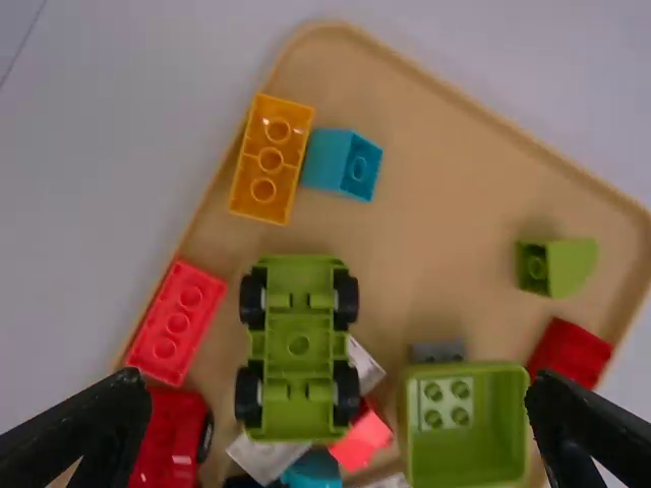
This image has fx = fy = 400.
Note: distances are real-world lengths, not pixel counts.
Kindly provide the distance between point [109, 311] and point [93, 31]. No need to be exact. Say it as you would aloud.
One hundred sixty millimetres.
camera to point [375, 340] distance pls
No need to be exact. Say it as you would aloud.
Two hundred forty-four millimetres.
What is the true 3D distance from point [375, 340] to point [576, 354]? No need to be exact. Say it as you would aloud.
One hundred twenty millimetres.
